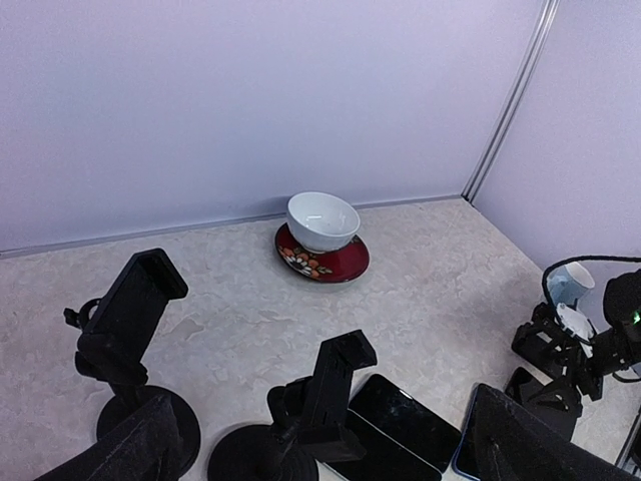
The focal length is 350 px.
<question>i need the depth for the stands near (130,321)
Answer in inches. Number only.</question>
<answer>6.6</answer>
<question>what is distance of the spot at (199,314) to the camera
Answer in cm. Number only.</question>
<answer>44.2</answer>
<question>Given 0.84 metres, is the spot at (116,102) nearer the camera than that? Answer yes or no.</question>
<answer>yes</answer>
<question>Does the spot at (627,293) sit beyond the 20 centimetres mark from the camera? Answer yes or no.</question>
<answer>yes</answer>
